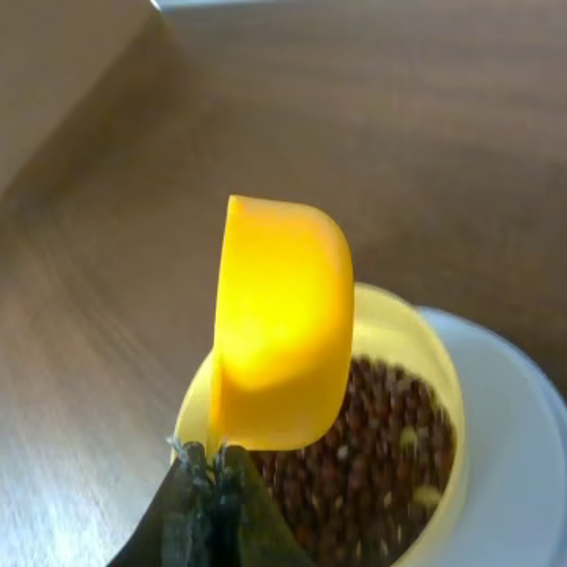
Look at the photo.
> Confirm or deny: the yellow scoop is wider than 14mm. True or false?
True.
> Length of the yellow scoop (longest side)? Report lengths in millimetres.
Around 58mm.
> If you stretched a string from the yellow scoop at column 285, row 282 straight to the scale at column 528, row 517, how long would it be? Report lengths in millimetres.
Around 135mm.
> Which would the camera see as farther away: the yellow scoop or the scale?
The scale.
